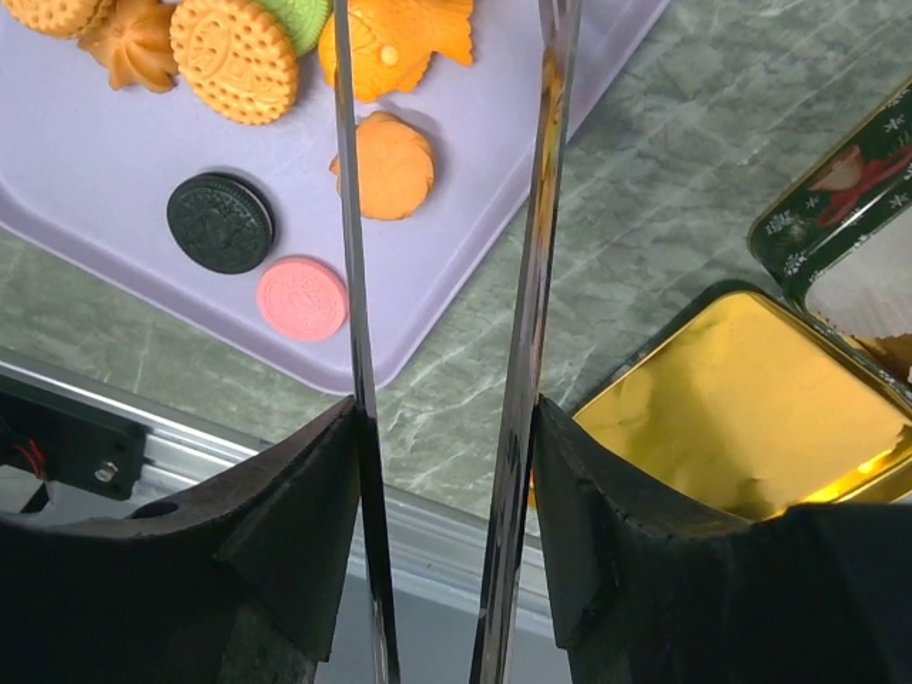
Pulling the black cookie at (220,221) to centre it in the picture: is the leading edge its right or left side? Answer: right
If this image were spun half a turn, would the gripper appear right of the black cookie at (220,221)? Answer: no
